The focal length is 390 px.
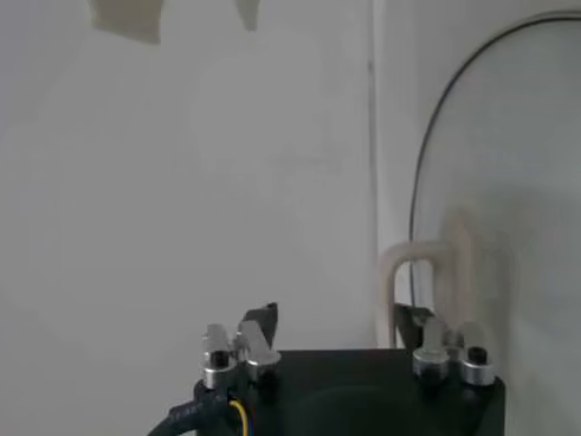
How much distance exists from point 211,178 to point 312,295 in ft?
0.642

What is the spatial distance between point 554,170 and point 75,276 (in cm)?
50.8

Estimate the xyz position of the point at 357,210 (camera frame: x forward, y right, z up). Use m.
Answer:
(0.485, 0.085, 0.010)

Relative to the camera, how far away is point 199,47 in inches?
17.33

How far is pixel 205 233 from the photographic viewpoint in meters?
0.483

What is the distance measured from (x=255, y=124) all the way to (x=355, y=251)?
200 millimetres

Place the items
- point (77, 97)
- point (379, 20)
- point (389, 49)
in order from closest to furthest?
1. point (389, 49)
2. point (379, 20)
3. point (77, 97)

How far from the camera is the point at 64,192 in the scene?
0.467 meters

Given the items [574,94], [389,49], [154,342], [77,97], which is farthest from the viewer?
[154,342]

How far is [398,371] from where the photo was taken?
15.7 cm

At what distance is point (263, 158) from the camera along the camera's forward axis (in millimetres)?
468

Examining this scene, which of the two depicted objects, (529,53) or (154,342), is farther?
(154,342)

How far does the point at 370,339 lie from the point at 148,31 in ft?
1.516

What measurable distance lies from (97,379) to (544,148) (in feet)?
1.836

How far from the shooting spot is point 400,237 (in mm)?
387

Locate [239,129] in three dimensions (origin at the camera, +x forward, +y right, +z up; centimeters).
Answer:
(46.0, -5.9, 10.3)

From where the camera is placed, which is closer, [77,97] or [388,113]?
[388,113]

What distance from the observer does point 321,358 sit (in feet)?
0.555

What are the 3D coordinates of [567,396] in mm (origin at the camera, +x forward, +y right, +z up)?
(157, 119, -76)

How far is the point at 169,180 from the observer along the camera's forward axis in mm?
469

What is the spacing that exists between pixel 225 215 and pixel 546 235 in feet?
1.212

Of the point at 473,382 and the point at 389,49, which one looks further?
the point at 389,49

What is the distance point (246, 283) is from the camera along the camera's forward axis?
1.634 ft
